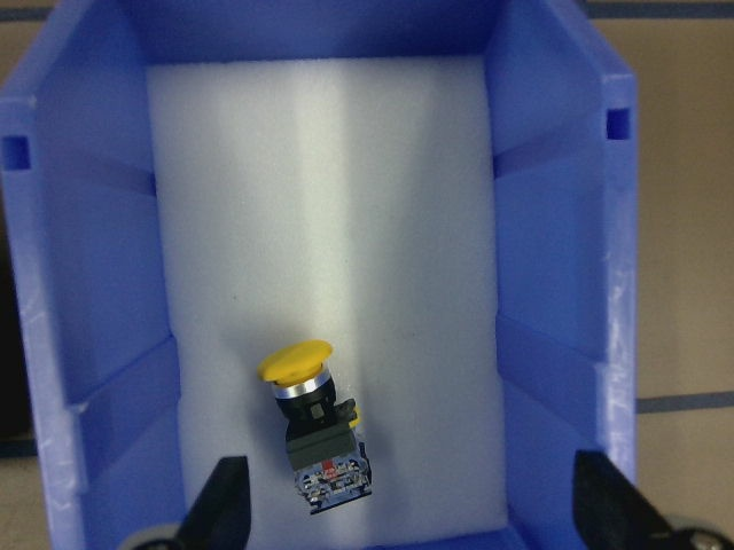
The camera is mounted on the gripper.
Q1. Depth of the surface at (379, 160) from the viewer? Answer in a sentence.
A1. The estimated depth of the surface at (379, 160) from the camera is 27.8 cm.

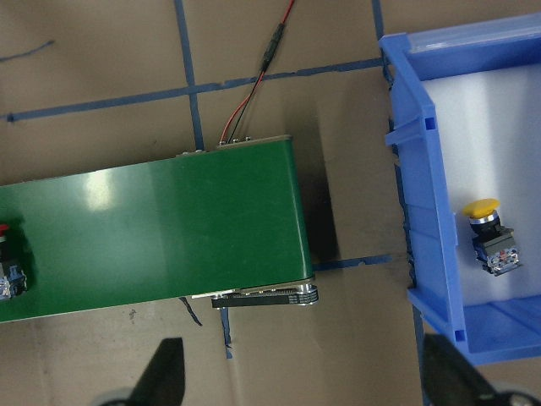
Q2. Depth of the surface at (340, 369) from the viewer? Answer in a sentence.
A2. The estimated depth of the surface at (340, 369) from the camera is 49.3 cm.

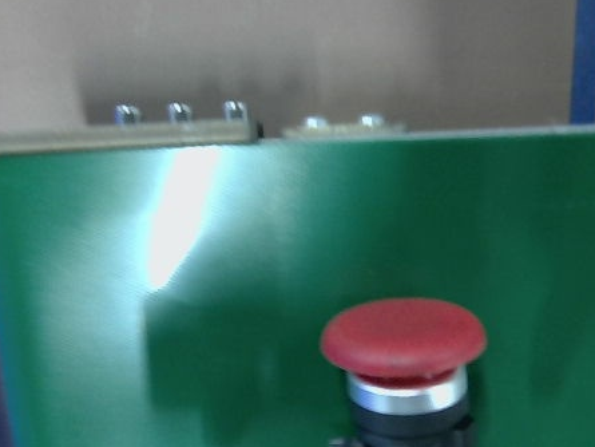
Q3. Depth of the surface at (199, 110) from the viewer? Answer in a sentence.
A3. The estimated depth of the surface at (199, 110) from the camera is 22.8 cm.

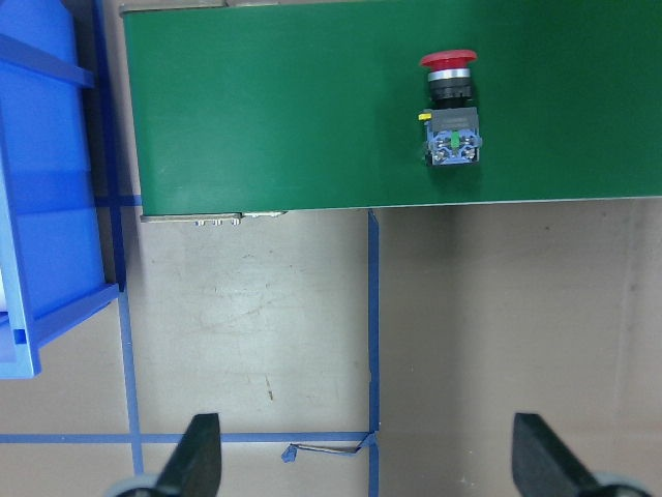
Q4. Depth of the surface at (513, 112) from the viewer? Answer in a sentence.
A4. The estimated depth of the surface at (513, 112) from the camera is 35.9 cm.

